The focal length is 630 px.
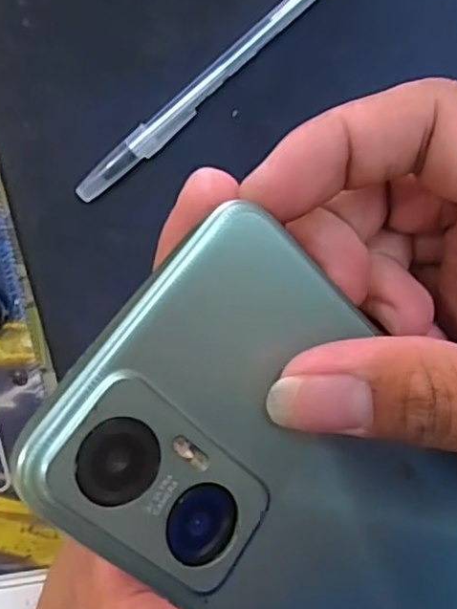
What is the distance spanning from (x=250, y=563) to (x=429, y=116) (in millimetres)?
105

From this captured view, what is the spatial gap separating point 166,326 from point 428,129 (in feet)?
0.232

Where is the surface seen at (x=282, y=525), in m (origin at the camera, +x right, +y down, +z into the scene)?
(0.012, 0.050, 0.141)

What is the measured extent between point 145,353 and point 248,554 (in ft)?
0.167

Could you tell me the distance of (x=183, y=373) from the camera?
5.02 inches

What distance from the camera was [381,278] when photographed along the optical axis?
0.163 meters

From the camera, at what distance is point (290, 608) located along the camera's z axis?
142 mm

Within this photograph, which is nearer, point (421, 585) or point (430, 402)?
point (430, 402)

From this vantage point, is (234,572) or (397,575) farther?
(397,575)

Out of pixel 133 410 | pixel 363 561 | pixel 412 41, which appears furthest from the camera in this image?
pixel 412 41

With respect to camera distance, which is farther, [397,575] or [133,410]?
[397,575]

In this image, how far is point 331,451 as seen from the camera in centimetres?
14.6

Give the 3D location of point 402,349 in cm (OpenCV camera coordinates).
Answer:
(3.7, 1.0, 13.0)

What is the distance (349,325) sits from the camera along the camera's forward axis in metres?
0.146

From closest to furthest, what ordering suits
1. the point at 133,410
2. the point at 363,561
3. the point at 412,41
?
the point at 133,410 → the point at 363,561 → the point at 412,41

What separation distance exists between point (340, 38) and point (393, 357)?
17.8cm

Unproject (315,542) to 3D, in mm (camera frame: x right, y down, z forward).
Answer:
(21, 57, 146)

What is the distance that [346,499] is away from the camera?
0.150 m

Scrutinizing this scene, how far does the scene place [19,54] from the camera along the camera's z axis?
281 mm

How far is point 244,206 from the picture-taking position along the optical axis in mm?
135

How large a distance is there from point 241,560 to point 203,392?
0.038 meters

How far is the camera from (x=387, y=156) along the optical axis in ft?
0.454
